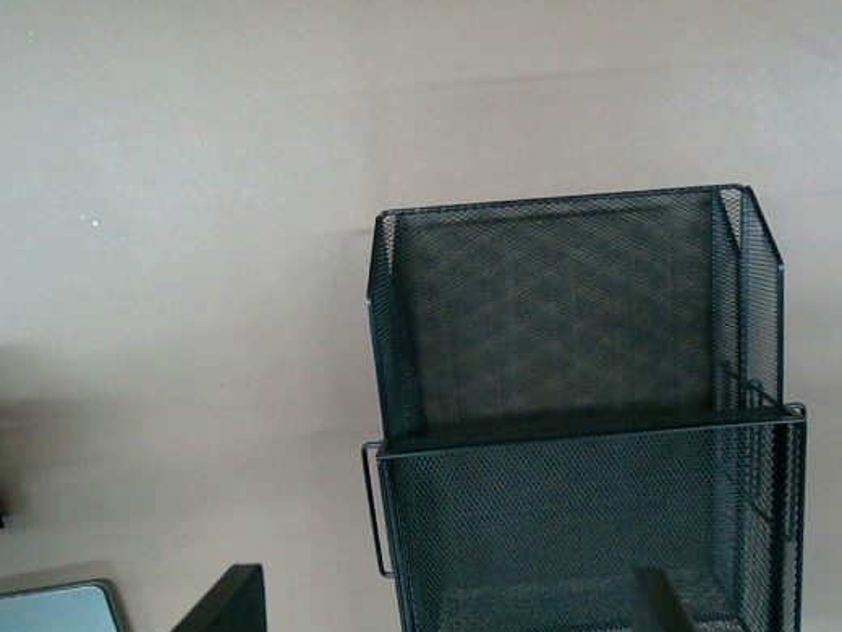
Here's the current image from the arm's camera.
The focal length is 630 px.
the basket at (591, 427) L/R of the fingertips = right
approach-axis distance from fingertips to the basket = 0.199 m
